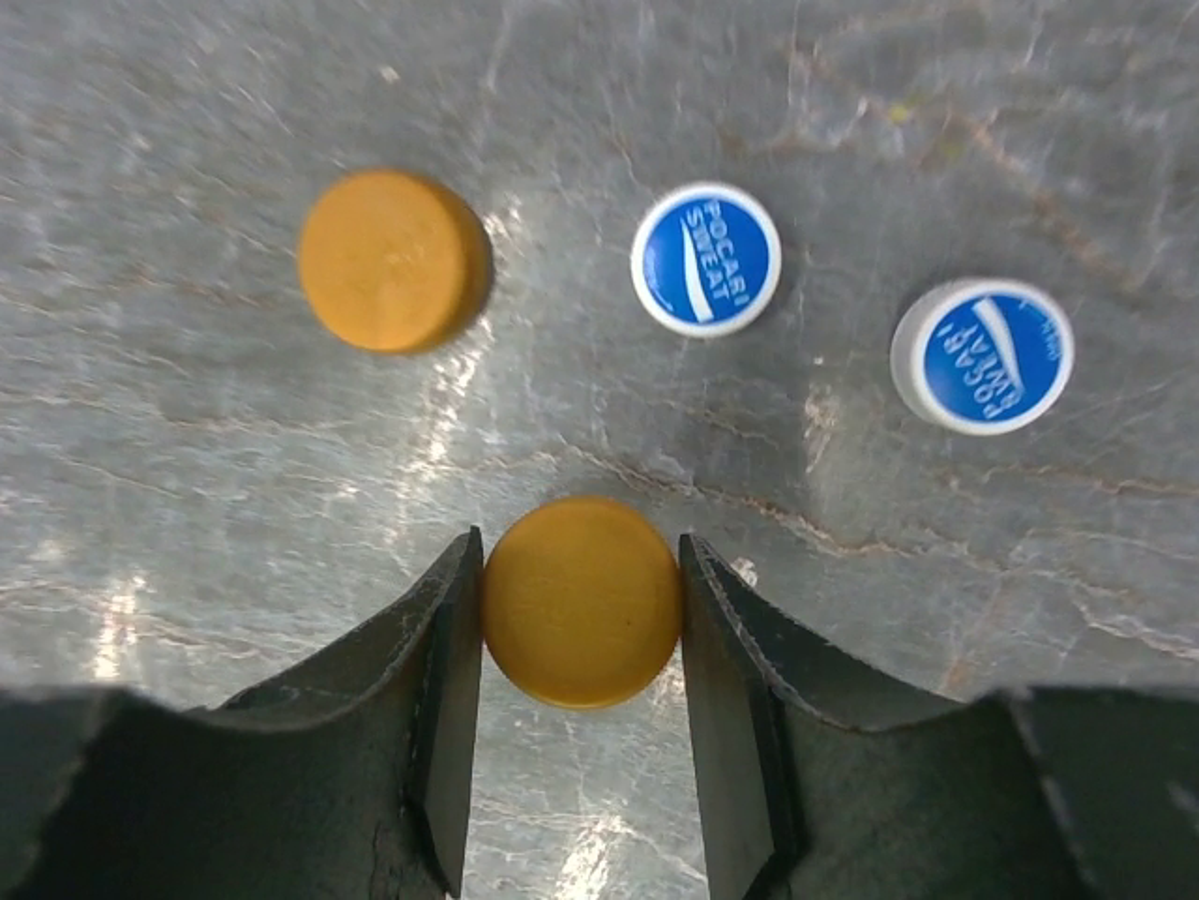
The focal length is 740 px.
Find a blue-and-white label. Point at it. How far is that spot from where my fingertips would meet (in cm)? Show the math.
Where the fingertips would meet: at (586, 553), depth ≈ 14.9 cm
Blue-and-white label: at (993, 357), depth ≈ 13.7 cm
Ahead = object depth - fingertip depth = 13.7 - 14.9 = -1.2 cm
Right of the fingertips ≈ 7.7 cm
Down from the fingertips ≈ -3.8 cm
Straight-line distance = √(ahead² + right² + down²) = √((-1.2)² + 7.7² + (-3.8)²) = 8.7 cm
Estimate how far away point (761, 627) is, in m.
0.098
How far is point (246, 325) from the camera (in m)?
0.176
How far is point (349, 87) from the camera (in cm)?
16.1
